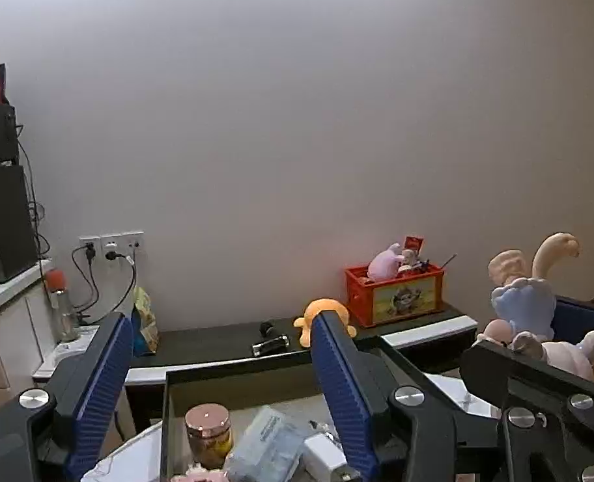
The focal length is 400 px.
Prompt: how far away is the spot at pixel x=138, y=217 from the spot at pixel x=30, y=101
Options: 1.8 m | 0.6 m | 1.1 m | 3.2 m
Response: 0.6 m

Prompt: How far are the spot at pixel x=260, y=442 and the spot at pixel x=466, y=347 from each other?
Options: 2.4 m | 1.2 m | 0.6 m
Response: 1.2 m

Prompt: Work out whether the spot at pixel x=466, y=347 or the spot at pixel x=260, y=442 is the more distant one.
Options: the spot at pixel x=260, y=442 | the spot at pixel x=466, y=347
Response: the spot at pixel x=466, y=347

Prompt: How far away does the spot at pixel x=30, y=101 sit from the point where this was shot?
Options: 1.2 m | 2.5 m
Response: 1.2 m

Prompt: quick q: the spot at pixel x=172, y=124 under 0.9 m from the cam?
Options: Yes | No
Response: No

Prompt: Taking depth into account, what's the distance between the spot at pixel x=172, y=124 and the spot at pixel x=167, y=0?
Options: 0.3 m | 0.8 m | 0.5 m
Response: 0.5 m

